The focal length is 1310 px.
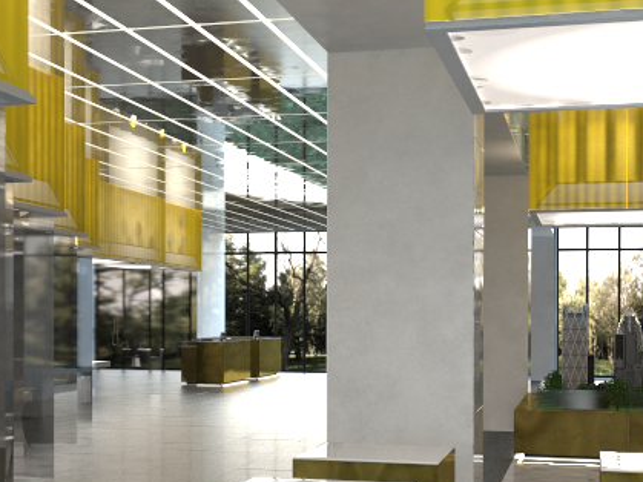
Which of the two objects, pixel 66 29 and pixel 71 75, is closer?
pixel 66 29

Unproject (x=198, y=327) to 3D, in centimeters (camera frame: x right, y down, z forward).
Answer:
(-490, 344, 5159)

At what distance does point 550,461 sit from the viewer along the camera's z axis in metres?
22.3

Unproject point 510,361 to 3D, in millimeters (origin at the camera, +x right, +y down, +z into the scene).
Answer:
(3893, 2552, 28007)

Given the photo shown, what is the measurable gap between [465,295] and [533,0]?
6.92 metres

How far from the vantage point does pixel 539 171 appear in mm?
22271

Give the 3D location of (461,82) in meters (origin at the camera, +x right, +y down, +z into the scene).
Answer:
(1.00, -1.14, 9.81)

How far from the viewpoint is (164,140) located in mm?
26189

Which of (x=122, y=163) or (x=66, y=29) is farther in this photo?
(x=122, y=163)

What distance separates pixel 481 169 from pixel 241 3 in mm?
3344

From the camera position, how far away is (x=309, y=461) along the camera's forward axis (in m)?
11.6

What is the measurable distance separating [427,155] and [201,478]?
6.92 metres

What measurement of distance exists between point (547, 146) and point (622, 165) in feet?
3.99

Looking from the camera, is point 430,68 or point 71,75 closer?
point 430,68

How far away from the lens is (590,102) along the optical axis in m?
11.0

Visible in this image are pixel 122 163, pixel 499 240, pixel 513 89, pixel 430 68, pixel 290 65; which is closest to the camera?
pixel 513 89

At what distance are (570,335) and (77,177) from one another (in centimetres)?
947

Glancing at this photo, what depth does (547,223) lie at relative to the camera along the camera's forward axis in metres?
25.1

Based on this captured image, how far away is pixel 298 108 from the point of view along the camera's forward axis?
73.2 feet

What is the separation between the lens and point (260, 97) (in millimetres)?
21166

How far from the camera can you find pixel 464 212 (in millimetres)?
14574

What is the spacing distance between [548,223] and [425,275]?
432 inches

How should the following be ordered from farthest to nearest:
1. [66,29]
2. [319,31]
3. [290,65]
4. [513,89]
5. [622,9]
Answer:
[290,65] > [66,29] > [319,31] > [513,89] > [622,9]
